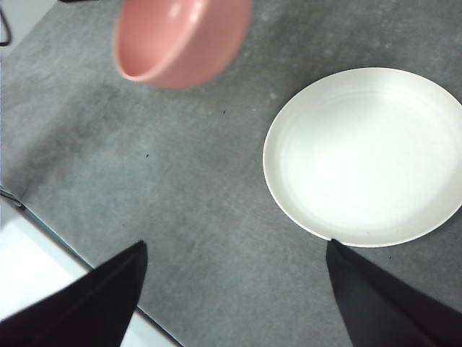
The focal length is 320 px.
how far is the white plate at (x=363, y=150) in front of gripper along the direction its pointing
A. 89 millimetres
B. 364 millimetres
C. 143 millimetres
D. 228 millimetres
D
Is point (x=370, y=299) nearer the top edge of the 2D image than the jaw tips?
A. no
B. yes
A
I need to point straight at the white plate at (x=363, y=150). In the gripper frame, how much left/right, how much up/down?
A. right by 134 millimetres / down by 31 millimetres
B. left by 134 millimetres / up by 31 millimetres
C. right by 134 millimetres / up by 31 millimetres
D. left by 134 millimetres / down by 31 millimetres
A
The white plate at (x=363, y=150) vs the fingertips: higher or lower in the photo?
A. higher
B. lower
A
